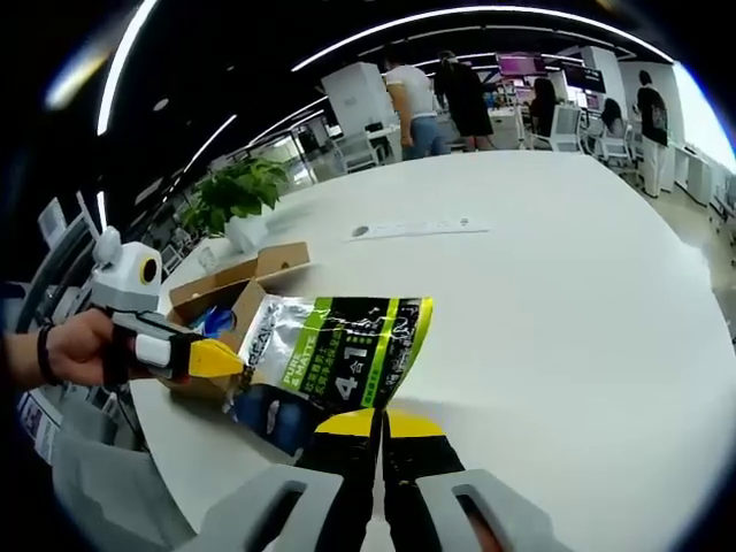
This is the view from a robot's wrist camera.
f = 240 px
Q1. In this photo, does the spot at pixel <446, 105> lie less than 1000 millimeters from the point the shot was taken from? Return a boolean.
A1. false

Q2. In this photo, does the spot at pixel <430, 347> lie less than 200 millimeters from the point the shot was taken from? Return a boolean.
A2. false

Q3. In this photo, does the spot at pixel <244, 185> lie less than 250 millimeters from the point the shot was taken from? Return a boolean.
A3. false

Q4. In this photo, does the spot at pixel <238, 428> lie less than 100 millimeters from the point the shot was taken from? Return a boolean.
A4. false

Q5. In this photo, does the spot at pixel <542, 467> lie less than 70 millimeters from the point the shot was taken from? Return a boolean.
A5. false

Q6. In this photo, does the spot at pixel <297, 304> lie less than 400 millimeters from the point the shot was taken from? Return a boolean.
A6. true

